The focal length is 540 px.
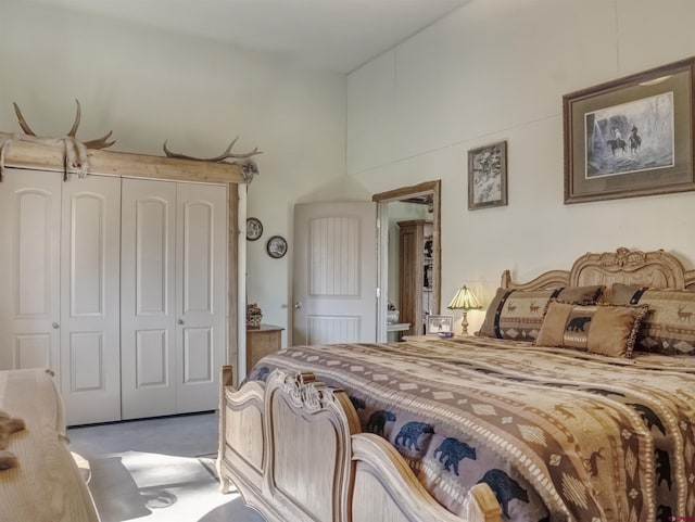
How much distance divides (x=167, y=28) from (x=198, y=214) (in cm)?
184

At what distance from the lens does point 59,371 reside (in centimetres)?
411

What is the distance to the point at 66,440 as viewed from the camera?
3.98 ft

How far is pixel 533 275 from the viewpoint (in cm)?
383

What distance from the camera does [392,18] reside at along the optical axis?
4.84 meters

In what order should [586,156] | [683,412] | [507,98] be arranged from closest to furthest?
[683,412] → [586,156] → [507,98]

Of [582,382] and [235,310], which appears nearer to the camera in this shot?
[582,382]

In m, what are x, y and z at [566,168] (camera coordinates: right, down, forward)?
(1.45, -0.61, 3.62)

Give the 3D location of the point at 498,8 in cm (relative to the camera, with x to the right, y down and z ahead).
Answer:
(117, -196, 421)

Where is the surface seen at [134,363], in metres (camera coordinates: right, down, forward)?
(-1.72, 0.82, 4.38)

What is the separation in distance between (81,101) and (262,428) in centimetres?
360

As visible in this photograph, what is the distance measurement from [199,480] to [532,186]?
9.59 feet

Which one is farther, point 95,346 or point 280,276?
point 280,276

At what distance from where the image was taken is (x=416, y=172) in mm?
5039

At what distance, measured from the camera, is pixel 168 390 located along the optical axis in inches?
177

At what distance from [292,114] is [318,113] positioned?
32cm

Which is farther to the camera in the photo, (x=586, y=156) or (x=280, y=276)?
(x=280, y=276)

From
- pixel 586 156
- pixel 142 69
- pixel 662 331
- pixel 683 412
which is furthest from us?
pixel 142 69

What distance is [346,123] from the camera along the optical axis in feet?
20.0

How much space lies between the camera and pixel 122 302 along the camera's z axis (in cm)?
434

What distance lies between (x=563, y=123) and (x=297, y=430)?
9.01 ft

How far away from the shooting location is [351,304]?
217 inches

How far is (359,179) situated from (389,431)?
4.36 m
